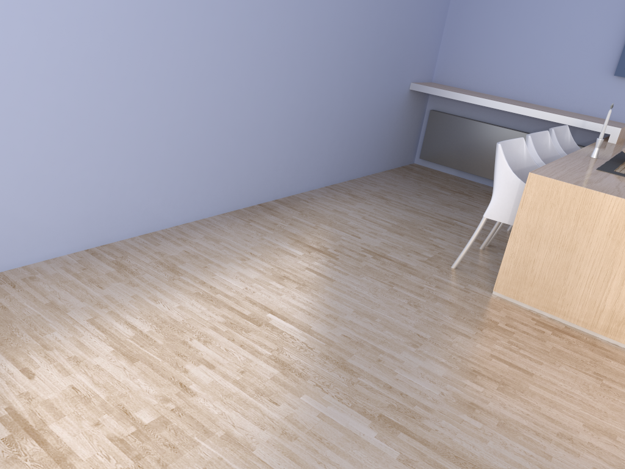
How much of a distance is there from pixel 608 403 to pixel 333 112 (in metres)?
2.79

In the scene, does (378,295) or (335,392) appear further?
(378,295)

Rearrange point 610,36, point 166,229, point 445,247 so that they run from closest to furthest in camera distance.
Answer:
point 166,229 → point 445,247 → point 610,36

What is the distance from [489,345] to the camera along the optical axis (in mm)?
2540

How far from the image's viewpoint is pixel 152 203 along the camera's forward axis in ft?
10.1

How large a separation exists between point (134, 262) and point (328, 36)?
2.14 meters

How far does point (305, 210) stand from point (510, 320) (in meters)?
1.65

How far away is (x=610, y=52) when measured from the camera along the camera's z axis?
4460 millimetres

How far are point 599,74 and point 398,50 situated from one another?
168 cm

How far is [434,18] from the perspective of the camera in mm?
5006

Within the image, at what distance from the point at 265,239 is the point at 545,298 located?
1.62 m

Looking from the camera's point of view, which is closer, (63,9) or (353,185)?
(63,9)

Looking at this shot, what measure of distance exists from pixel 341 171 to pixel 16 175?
2.72 metres

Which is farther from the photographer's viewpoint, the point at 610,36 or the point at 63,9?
the point at 610,36

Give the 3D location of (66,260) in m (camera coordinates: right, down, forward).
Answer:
(-1.23, 0.13, 2.71)

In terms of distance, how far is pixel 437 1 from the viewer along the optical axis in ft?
16.3

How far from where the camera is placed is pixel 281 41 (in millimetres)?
3486

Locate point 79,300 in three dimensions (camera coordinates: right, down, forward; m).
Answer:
(-1.03, 0.29, 2.39)

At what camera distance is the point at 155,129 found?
293 centimetres

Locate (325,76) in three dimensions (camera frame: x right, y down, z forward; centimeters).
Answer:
(9, -116, 398)

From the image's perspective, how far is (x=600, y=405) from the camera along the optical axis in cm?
223

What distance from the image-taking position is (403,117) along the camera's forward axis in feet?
17.1

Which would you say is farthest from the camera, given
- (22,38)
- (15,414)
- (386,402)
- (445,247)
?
(445,247)
